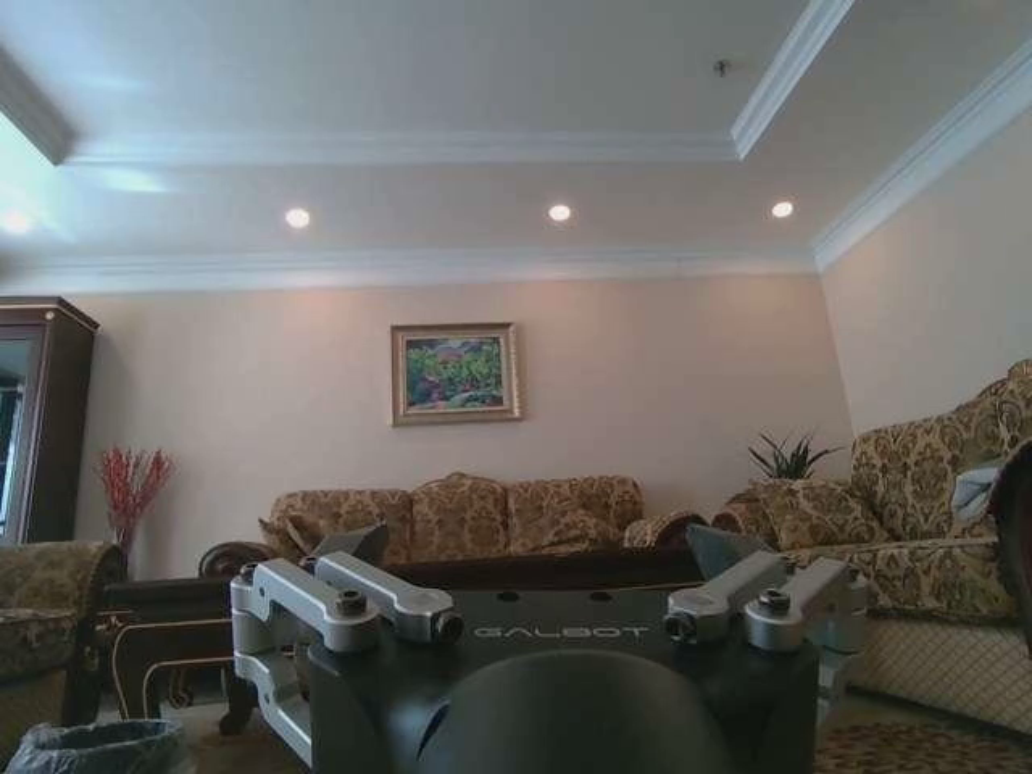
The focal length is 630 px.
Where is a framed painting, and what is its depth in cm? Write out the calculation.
Position in the image: (455, 371)
Edge pixels: (393, 375), (518, 372)
Span in the image = sqrt((518 - 393)^2 + (375 - 372)^2) = 125 px
True span: about 74.1 cm
Depth = focal length * true span / span in the image = 630 * 74.1 / 125 = 373.5 cm
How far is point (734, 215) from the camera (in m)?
3.76
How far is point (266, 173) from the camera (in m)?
3.07
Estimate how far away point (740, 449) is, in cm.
376.0
